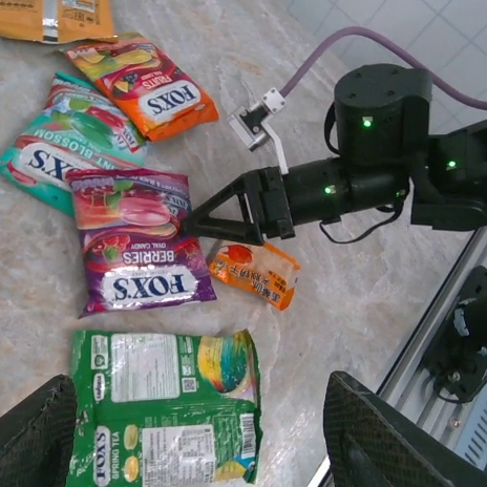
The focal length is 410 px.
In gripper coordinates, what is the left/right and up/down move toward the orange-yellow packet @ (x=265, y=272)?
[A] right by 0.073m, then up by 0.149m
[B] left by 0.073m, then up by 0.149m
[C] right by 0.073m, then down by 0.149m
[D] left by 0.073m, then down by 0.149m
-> C
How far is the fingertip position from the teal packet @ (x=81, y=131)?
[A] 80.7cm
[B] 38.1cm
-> B
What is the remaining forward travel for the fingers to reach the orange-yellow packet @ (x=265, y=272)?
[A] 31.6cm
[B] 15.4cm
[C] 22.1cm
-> A
